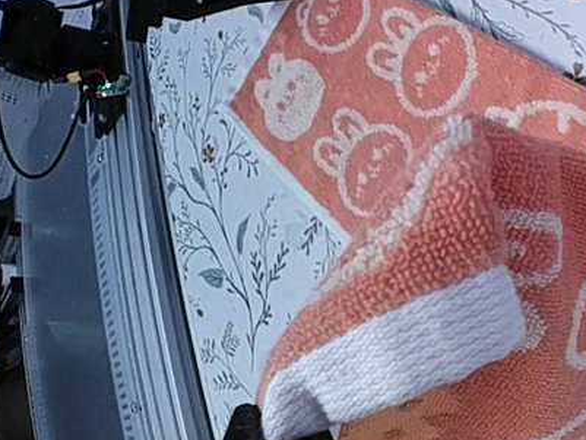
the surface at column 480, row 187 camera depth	8.4 cm.
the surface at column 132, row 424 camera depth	44.8 cm.
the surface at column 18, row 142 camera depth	80.3 cm.
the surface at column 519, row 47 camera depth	19.8 cm.
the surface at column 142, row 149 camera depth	46.4 cm.
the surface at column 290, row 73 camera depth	30.5 cm.
